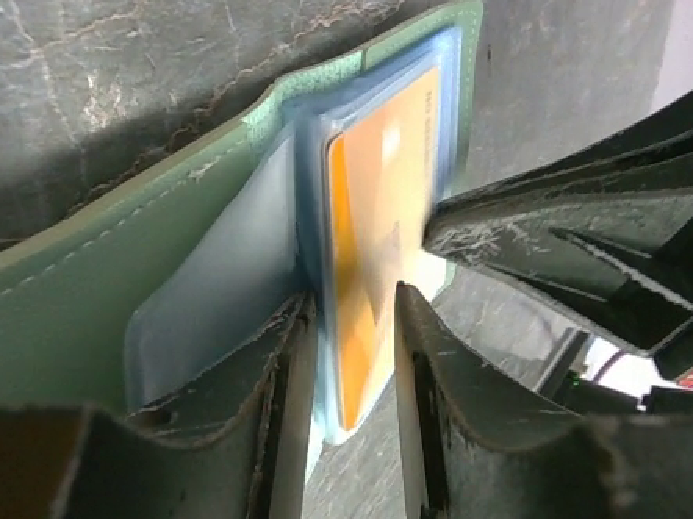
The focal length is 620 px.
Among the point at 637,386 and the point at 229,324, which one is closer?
the point at 229,324

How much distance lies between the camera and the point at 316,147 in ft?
0.403

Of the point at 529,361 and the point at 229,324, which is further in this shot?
the point at 529,361

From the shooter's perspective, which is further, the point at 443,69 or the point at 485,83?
the point at 485,83

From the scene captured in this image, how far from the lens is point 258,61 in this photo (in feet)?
0.387

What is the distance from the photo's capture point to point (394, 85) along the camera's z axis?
0.457 feet

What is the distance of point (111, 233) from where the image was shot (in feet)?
0.315

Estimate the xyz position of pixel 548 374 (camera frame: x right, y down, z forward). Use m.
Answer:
(0.164, 0.093, 0.500)

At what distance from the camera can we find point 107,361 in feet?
0.336

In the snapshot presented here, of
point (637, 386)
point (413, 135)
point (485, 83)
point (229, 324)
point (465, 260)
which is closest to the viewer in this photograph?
point (229, 324)

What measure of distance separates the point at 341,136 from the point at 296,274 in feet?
0.112

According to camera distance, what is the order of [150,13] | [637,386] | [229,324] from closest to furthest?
[150,13] < [229,324] < [637,386]

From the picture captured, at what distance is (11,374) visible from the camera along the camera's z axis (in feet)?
0.290

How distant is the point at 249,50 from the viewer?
114 millimetres

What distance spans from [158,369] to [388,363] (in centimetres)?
8.4

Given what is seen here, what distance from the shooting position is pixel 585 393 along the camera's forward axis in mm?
509

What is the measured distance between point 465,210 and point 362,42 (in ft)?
0.187

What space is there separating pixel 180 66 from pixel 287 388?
0.056 m

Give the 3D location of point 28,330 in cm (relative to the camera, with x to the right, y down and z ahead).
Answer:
(-4.5, 1.0, 8.9)

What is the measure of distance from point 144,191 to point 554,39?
0.794 feet

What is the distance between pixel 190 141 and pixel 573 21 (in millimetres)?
257

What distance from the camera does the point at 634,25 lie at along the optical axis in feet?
1.461

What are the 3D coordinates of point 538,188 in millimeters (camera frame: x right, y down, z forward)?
(54, -20, 171)
